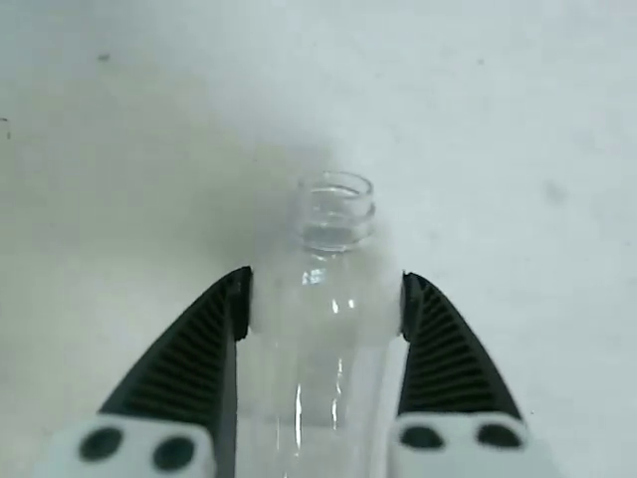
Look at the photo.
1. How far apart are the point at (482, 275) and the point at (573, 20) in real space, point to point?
~72 mm
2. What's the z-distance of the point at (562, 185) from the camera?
~125 mm
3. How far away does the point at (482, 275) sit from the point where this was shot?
~139 mm
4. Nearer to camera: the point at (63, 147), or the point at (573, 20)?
The point at (573, 20)
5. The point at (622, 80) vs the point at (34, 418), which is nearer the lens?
The point at (622, 80)
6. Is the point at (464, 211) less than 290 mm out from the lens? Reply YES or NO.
YES
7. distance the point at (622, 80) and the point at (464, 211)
~50 mm
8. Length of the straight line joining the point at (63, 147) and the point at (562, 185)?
~141 mm
